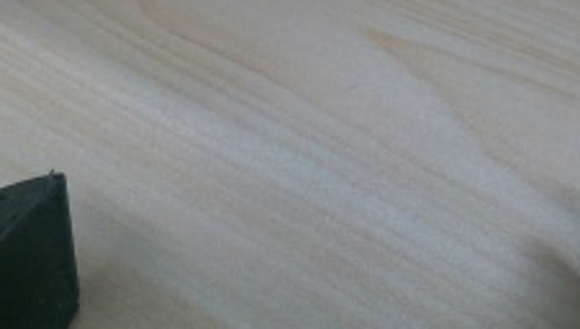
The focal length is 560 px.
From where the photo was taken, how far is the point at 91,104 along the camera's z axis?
0.116m

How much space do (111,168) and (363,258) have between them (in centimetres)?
5.2

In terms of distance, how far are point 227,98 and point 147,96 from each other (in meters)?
0.017

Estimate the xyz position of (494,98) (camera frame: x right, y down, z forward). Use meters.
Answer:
(0.043, -0.014, 0.117)

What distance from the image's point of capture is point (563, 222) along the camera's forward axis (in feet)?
0.344

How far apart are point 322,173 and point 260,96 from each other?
2.2 centimetres

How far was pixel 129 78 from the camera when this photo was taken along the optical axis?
119 millimetres

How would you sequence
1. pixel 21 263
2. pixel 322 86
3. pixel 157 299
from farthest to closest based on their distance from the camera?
pixel 322 86 > pixel 157 299 > pixel 21 263

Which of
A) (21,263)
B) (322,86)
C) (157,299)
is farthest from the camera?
(322,86)

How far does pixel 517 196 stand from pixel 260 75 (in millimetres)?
57

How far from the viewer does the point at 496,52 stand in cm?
12.2

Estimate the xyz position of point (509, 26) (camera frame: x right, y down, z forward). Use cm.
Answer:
(4.9, -3.1, 12.6)

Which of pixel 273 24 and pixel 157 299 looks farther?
pixel 273 24

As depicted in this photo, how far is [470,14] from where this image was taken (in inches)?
5.01

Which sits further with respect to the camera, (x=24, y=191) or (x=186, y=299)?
(x=186, y=299)

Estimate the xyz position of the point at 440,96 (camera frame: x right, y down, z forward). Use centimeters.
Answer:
(3.1, -1.4, 11.7)

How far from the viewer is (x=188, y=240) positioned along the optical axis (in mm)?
103

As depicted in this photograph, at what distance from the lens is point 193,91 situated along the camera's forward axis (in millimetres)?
117

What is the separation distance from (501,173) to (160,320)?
2.74 inches

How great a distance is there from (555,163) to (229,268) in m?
0.067

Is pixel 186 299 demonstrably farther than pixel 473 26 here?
No

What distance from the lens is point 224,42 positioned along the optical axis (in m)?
0.123

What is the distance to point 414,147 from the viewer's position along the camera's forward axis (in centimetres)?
11.2
